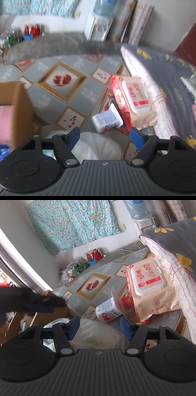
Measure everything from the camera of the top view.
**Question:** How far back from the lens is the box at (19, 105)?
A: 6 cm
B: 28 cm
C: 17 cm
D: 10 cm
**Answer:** C: 17 cm

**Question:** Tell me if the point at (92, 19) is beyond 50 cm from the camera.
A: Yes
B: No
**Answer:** A: Yes

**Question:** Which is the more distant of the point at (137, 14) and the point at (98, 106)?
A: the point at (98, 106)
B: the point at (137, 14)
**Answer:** B: the point at (137, 14)

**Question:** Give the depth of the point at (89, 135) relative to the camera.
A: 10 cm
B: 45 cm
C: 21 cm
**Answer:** C: 21 cm

